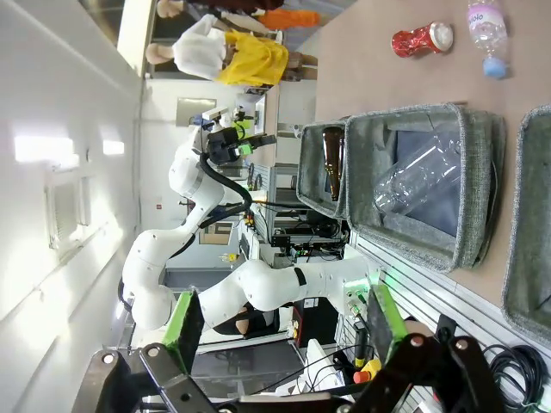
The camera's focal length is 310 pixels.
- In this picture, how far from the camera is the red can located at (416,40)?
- 0.43 m
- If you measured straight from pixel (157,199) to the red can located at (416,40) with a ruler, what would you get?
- 5.39 m
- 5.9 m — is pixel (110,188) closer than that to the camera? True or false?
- true
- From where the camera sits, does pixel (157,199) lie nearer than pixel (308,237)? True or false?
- false
